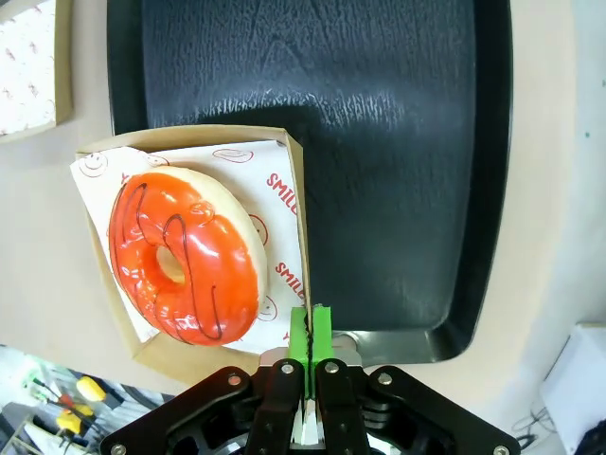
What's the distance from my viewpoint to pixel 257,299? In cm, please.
About 14.1 cm.
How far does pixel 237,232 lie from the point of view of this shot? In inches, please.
Approximately 5.2 in.
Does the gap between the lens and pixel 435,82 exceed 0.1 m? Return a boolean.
true
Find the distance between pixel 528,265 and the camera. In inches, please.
Roughly 10.5 in from the viewpoint.
